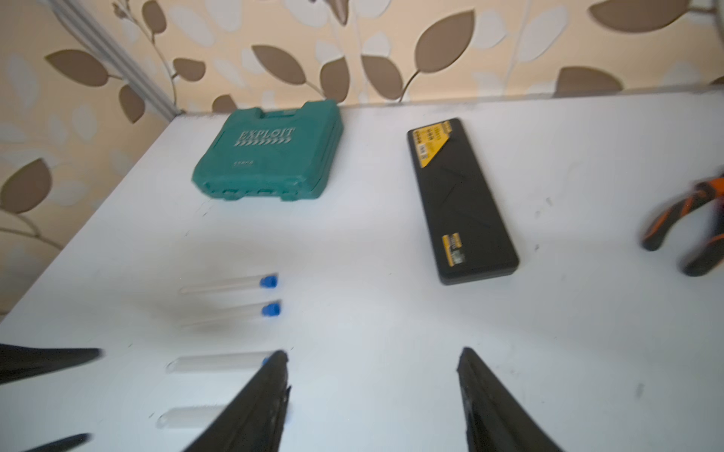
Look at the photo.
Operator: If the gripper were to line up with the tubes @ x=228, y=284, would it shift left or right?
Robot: Left.
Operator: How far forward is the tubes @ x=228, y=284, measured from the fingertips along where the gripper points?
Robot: About 24 centimetres.
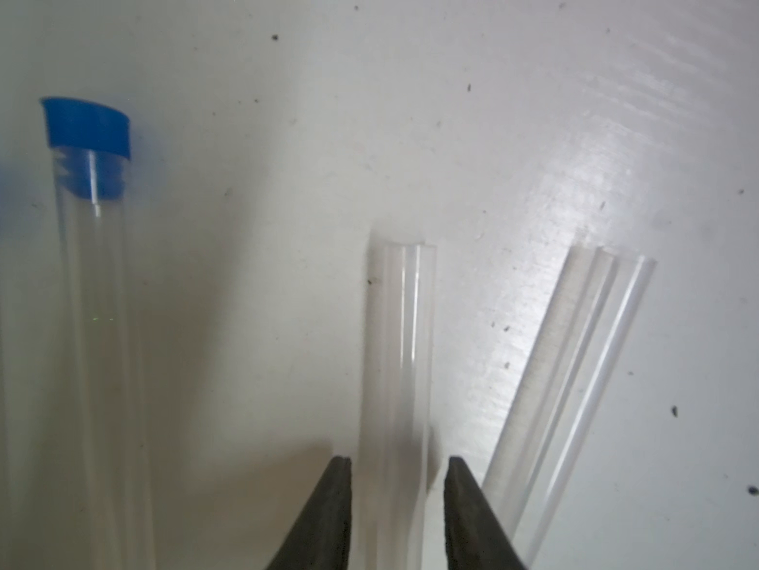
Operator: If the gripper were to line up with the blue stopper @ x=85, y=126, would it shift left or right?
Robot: Left.
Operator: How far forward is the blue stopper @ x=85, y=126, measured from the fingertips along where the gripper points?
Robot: About 3 centimetres.
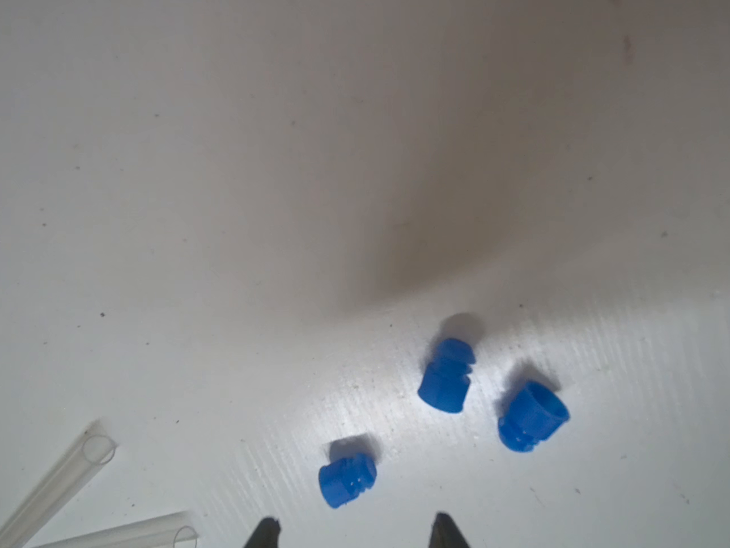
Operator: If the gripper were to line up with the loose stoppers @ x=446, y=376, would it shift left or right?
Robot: Right.
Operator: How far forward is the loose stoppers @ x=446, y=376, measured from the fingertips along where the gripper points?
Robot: About 5 centimetres.
